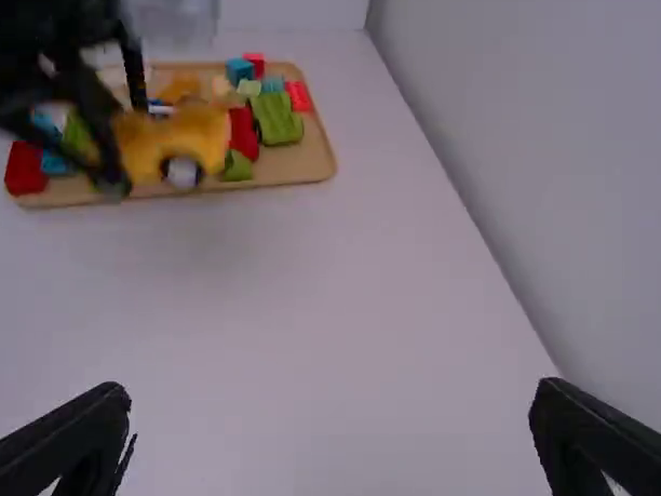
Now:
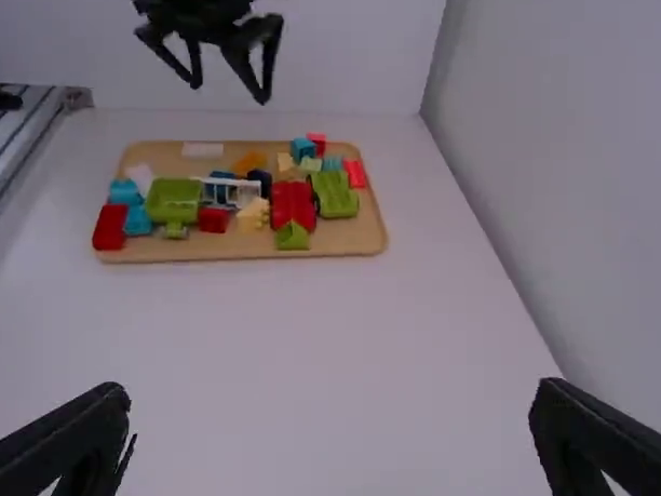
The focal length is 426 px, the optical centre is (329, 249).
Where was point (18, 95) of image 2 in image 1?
out of view
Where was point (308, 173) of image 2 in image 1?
[247, 97]
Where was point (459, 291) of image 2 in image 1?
[410, 214]
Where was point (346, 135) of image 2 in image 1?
[287, 54]
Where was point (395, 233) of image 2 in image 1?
[344, 159]
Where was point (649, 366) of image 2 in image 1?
[589, 275]
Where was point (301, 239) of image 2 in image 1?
[244, 170]
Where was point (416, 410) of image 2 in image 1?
[370, 334]
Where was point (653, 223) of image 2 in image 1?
[600, 132]
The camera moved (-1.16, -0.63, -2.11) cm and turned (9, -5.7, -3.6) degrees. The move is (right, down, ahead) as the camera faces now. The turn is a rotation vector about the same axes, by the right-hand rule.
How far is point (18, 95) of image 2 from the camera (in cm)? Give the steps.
In image 1: out of view, so can't triangulate
Depth ≈ 70.3 cm
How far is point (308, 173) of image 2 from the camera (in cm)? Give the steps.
In image 1: (247, 97)
Lens distortion: small
Corrected for the turn = (247, 97) rotated by (-9, 5.7, 3.6) degrees = (300, 167)
Parallax in x = 300 - 308 = -8 px, too small to triangulate
Depth ≈ 65.9 cm
